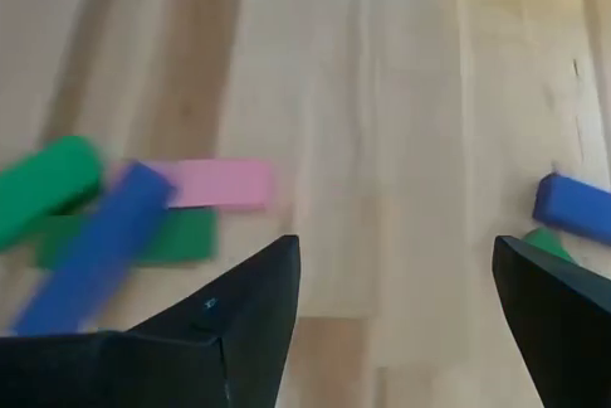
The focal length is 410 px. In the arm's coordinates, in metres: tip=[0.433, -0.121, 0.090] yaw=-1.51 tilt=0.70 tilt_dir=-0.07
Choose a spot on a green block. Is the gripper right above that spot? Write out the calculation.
Green block: at (3, 204)
Spot straight below the gripper: (366, 284)
Offset right in the picture ≈ -0.163 m
Offset up in the picture ≈ 0.029 m
Picture right, in the arm's axes = (cos(yaw), sin(yaw)) = (cos(-1.51), sin(-1.51)) = (0.061, -0.998)
Picture up, in the arm's axes = (-sin(yaw), cos(yaw)) = (0.998, 0.061)
Move = offset right * picture right + offset up * picture up = -0.163 * (0.061, -0.998) + 0.029 * (0.998, 0.061) = (0.019, 0.164) m
New position = tip + move = (0.433, -0.121) + (0.019, 0.164) = (0.452, 0.043) m
Distance to move = sqrt(0.019^2 + 0.164^2) = 0.165 m
Lined up (within 0.02 m)? 0.165 >= 0.02, so no
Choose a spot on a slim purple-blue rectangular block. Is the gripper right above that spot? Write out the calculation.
Slim purple-blue rectangular block: at (578, 208)
Spot straight below the gripper: (366, 284)
Offset right in the picture ≈ 0.108 m
Offset up in the picture ≈ 0.037 m
Picture right, in the arm's axes = (cos(yaw), sin(yaw)) = (cos(-1.51), sin(-1.51)) = (0.061, -0.998)
Picture up, in the arm's axes = (-sin(yaw), cos(yaw)) = (0.998, 0.061)
Move = offset right * picture right + offset up * picture up = 0.108 * (0.061, -0.998) + 0.037 * (0.998, 0.061) = (0.044, -0.106) m
New position = tip + move = (0.433, -0.121) + (0.044, -0.106) = (0.477, -0.227) m
Distance to move = sqrt(0.044^2 + (-0.106)^2) = 0.115 m
Lined up (within 0.02 m)? 0.115 >= 0.02, so no
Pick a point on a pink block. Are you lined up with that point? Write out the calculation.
Pink block: at (229, 183)
Spot straight below the gripper: (366, 284)
Offset right in the picture ≈ -0.068 m
Offset up in the picture ≈ 0.043 m
Picture right, in the arm's axes = (cos(yaw), sin(yaw)) = (cos(-1.51), sin(-1.51)) = (0.061, -0.998)
Picture up, in the arm's axes = (-sin(yaw), cos(yaw)) = (0.998, 0.061)
Move = offset right * picture right + offset up * picture up = -0.068 * (0.061, -0.998) + 0.043 * (0.998, 0.061) = (0.039, 0.070) m
New position = tip + move = (0.433, -0.121) + (0.039, 0.070) = (0.472, -0.051) m
Distance to move = sqrt(0.039^2 + 0.070^2) = 0.080 m
Lined up (within 0.02 m)? 0.080 >= 0.02, so no
